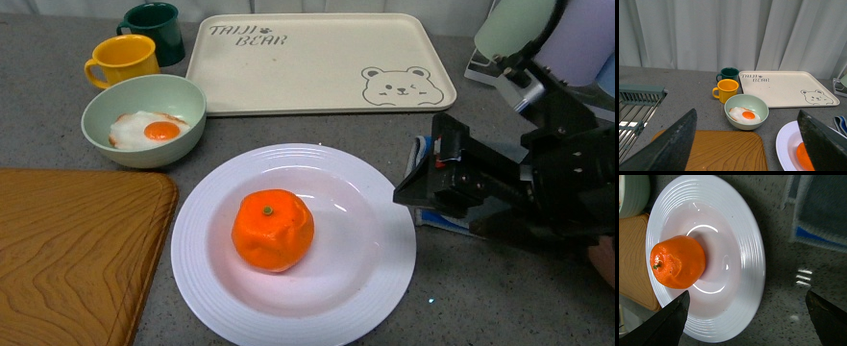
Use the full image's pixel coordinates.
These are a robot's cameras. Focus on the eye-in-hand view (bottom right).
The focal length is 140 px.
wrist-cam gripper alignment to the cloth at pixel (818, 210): Right 6.4 centimetres and up 4.8 centimetres.
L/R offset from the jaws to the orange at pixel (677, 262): Left 7.4 centimetres.
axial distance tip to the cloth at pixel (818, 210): 4.9 centimetres.
